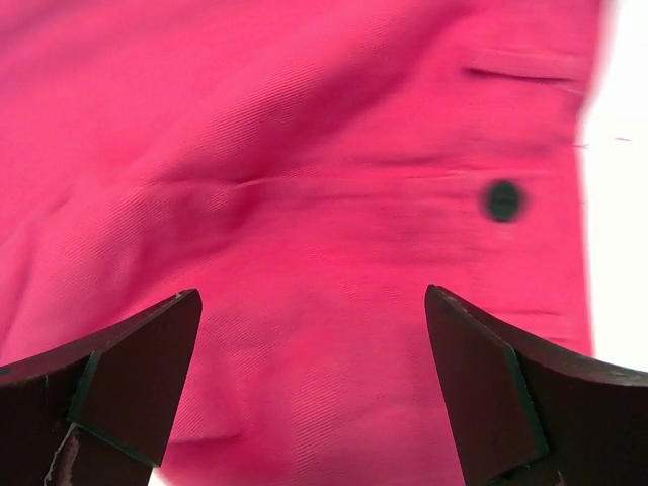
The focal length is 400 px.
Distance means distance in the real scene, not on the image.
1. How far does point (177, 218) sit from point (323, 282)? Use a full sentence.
A straight line from point (323, 282) to point (177, 218) would be 88 mm long.
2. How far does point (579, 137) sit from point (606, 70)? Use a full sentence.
A straight line from point (606, 70) to point (579, 137) would be 39 mm long.
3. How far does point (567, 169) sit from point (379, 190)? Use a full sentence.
A straight line from point (379, 190) to point (567, 169) would be 98 mm long.
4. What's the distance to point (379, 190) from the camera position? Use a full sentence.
Seen from the camera, point (379, 190) lies at a depth of 221 mm.
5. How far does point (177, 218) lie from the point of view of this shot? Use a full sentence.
The depth of point (177, 218) is 219 mm.
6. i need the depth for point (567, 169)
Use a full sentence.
Point (567, 169) is at a depth of 206 mm.
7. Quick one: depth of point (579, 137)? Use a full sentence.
Seen from the camera, point (579, 137) lies at a depth of 209 mm.
